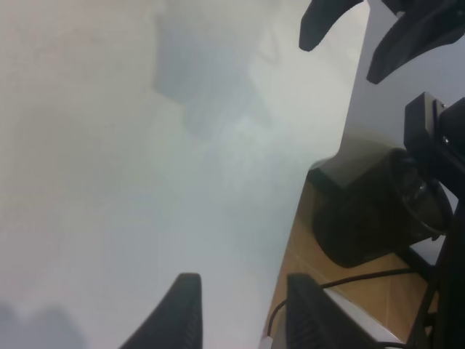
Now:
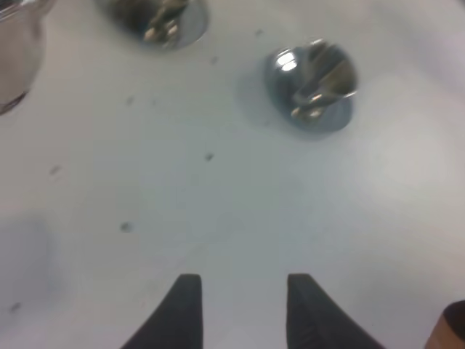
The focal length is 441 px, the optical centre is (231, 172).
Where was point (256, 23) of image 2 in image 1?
out of view
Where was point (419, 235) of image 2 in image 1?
[265, 93]
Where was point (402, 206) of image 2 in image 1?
[238, 64]
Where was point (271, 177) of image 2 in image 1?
[46, 24]
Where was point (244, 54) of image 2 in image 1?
out of view
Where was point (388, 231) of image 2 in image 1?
[228, 90]
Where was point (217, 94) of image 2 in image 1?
out of view
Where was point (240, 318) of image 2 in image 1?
[27, 207]
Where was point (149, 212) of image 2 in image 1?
out of view
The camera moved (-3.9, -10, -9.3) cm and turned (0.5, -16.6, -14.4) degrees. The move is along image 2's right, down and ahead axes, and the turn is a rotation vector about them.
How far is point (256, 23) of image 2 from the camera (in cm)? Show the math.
Same point in image 1: out of view, so can't triangulate
Estimated depth ≈ 41.4 cm
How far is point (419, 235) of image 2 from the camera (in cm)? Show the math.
Same point in image 1: (265, 93)
Lens distortion: small
With the camera's turn undone = (265, 93) rotated by (-0.5, 16.6, 14.4) degrees = (419, 120)
Shift in y = 120 - 235 = -115 px
Pixels from centre = 120 - 172 = -52 px
Depth = (focal length × move down - pixels from centre × move ahead) / shift = (441 × (-10) - (-52) × (-9.3)) / (-115) = (-4410 - 483.6) / (-115) = -4893.6 / (-115) = 42.6 cm
